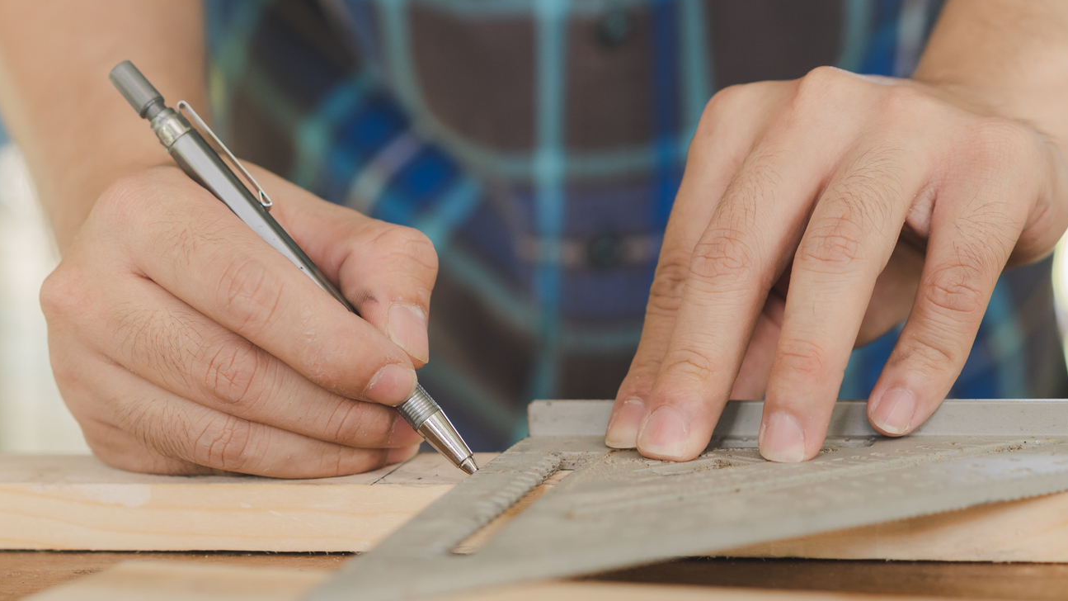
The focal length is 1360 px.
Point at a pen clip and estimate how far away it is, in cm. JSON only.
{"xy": [223, 149], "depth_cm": 34.2}
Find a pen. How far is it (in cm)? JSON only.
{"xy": [263, 226], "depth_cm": 33.1}
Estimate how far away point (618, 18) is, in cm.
46.1
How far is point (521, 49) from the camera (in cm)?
46.3
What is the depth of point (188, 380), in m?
0.321
